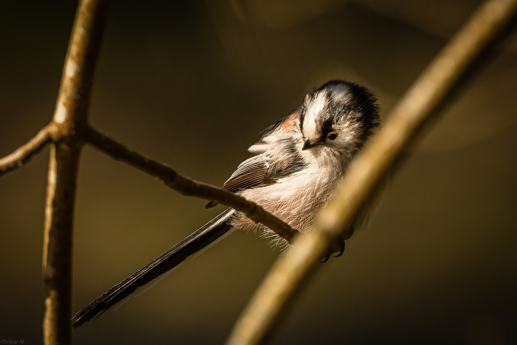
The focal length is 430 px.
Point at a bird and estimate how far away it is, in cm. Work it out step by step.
Position in the image: (274, 181)
Endpoints: (74, 325), (376, 98)
Span in pixels = sqrt((376 - 74)^2 + (325 - 98)^2) = 378 px
Actual span ≈ 13.2 cm
Depth = focal length * actual span / span in pixels = 430 * 13.2 / 378 = 15.0 cm
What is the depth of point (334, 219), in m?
0.074
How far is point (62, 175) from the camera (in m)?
0.075
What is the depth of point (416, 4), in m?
0.206
